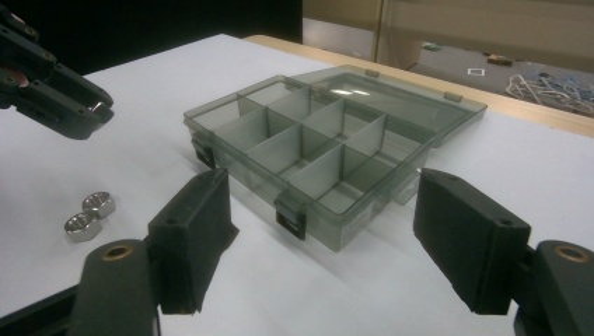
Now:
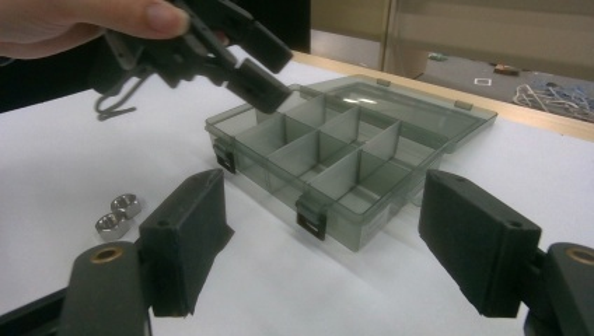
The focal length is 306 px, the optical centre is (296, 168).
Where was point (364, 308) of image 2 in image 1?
[344, 312]
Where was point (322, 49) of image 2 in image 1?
[315, 38]
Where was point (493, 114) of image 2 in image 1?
[483, 106]
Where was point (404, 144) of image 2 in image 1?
[390, 139]
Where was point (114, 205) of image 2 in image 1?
[85, 204]
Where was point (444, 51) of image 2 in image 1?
[439, 40]
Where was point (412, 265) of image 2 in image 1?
[395, 265]
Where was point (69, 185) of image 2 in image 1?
[40, 182]
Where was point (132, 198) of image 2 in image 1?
[105, 196]
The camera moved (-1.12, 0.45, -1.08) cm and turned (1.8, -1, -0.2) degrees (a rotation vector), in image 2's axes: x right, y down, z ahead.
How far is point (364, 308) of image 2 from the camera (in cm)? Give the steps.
In image 1: (344, 312)
Lens distortion: small
With the camera's turn undone = (344, 312) rotated by (-1.8, 1, 0.2) degrees = (350, 325)
Disparity in y = 325 - 308 = 17 px
Pixels from centre = 325 - 168 = 157 px
Depth = (focal length * move down - pixels from centre * move ahead) / disparity = (306 * 0.45 - 157 * (-1.08)) / 17 = (137.7 - (-169.56)) / 17 = 307.26 / 17 = 18.1 cm
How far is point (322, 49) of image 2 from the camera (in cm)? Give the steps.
In image 1: (315, 38)
Lens distortion: small
With the camera's turn undone = (315, 38) rotated by (-1.8, 1, 0.2) degrees = (321, 49)
Disparity in x = 321 - 322 = -1 px, too small to triangulate
Estimated depth ~ 272.2 cm
